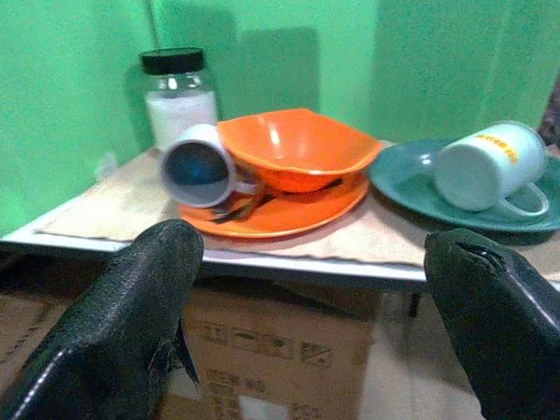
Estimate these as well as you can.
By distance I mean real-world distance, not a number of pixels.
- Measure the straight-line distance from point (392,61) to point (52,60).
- Roughly 0.447 meters.
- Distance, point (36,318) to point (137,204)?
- Roughly 0.235 meters.
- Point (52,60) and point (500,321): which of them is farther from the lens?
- Point (52,60).
